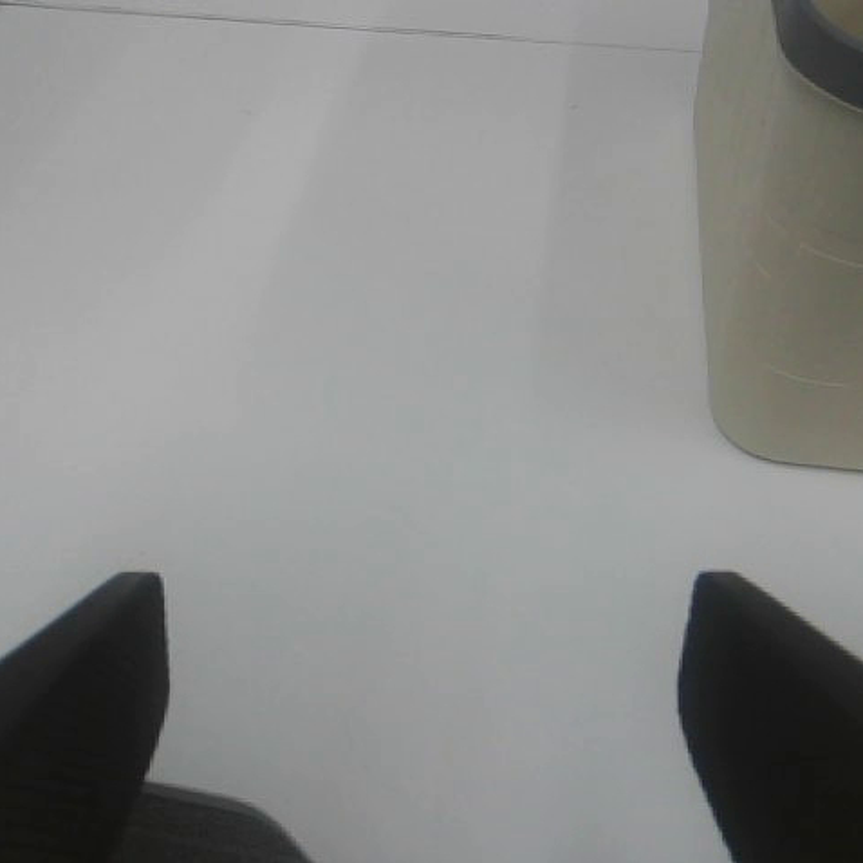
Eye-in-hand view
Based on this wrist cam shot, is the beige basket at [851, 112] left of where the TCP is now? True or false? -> false
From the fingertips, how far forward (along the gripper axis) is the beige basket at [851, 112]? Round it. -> Still 0.19 m.
